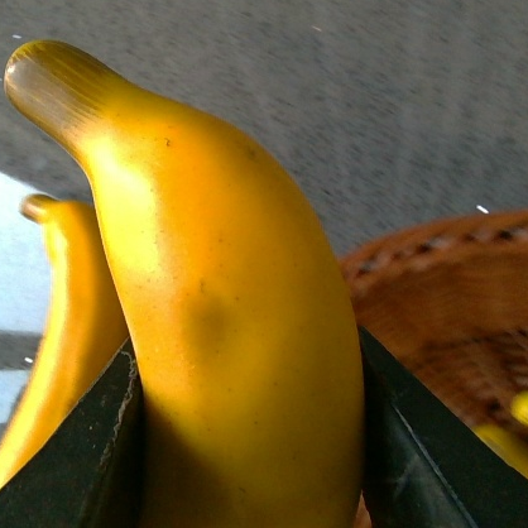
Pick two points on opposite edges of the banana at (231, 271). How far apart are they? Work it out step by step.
Physical span ≈ 3.4 cm
Endpoints: (122, 305), (328, 241)
Span in the image = √((328 − 122)² + (305 − 241)²) = 216 px
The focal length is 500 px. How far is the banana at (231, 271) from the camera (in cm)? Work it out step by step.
Distance = focal length × physical span ÷ span in the image = 500 × 3.4 ÷ 216 = 7.9 cm
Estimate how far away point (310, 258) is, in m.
0.08
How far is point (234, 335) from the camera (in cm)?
7.1
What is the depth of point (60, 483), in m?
0.06
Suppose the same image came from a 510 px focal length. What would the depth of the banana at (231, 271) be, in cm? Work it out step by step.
Distance = focal length × physical span ÷ span in the image = 510 × 3.4 ÷ 216 = 8.0 cm
